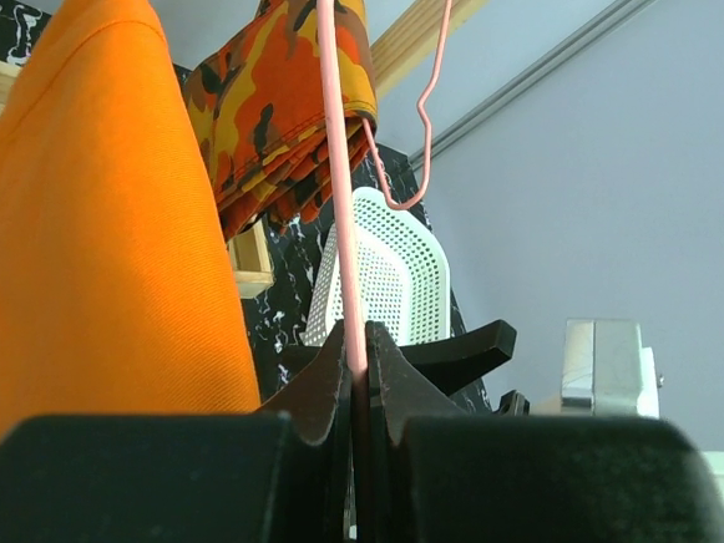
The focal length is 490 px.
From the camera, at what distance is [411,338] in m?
0.833

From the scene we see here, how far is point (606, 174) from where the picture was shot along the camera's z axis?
0.858 m

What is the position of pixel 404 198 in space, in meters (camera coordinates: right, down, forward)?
(0.093, -0.159, 1.058)

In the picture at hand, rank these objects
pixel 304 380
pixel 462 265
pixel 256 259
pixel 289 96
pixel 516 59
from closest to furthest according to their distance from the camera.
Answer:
pixel 304 380 < pixel 289 96 < pixel 256 259 < pixel 516 59 < pixel 462 265

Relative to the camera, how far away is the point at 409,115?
3.318 feet

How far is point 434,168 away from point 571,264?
1.300ft

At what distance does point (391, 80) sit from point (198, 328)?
1.304ft

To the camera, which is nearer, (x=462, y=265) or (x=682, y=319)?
(x=682, y=319)

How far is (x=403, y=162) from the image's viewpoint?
1.121 m

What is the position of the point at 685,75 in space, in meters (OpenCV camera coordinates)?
(0.540, -0.327, 0.788)

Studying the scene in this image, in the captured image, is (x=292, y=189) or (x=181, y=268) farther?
(x=292, y=189)

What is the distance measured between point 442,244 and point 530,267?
214 millimetres

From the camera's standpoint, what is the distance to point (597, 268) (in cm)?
85.3

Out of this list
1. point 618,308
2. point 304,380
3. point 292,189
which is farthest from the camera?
point 618,308

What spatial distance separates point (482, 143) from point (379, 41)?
2.013 feet

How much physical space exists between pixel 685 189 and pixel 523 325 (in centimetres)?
35.9

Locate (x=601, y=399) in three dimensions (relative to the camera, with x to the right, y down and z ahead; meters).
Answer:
(0.069, 0.037, 0.137)

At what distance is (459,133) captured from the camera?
3.528ft

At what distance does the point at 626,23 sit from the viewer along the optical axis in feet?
2.832

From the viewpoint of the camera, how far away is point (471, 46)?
34.34 inches

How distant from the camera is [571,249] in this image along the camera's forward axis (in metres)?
0.888

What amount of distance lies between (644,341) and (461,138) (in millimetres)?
562

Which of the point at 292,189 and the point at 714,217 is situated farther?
the point at 714,217
